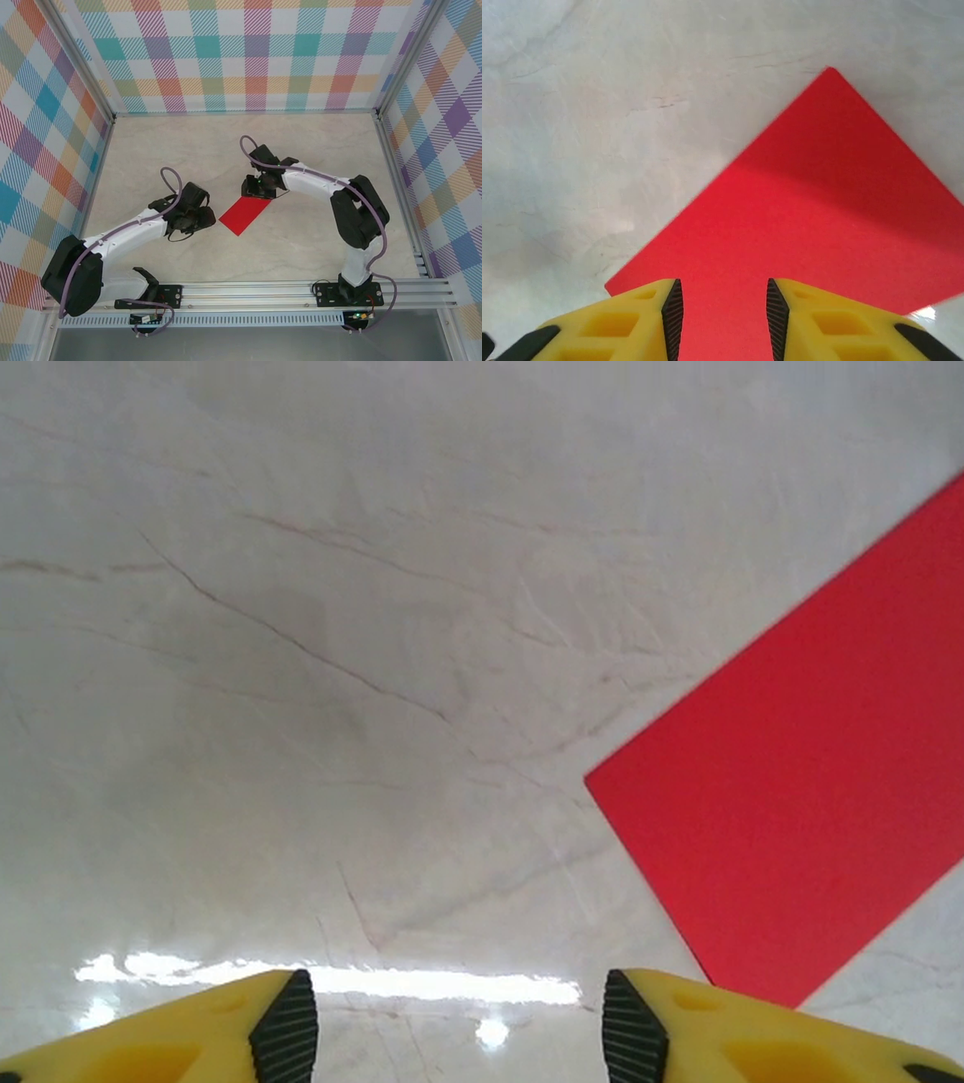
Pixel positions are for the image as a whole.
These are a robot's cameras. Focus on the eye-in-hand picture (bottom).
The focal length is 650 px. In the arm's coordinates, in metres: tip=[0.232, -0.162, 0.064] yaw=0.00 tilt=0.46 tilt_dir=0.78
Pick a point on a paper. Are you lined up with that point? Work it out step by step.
Paper: pixel (827, 791)
Spot straight below the gripper: (380, 892)
Gap right in the image ≈ 0.120 m
Gap up in the image ≈ 0.015 m
Image right, in the arm's axes = (cos(yaw), sin(yaw)) = (cos(0.00), sin(0.00)) = (1.000, 0.000)
Image up, in the arm's axes = (-sin(yaw), cos(yaw)) = (0.000, 1.000)
Move = gap right × image right + gap up × image up = 0.120 × (1.000, 0.000) + 0.015 × (0.000, 1.000) = (0.120, 0.015) m
Goal = tip + move = (0.232, -0.162) + (0.120, 0.015) = (0.352, -0.147) m
Distance to move = √(0.120² + 0.015²) = 0.121 m
Lined up (within 0.02 m)? 0.121 ≥ 0.02, so no
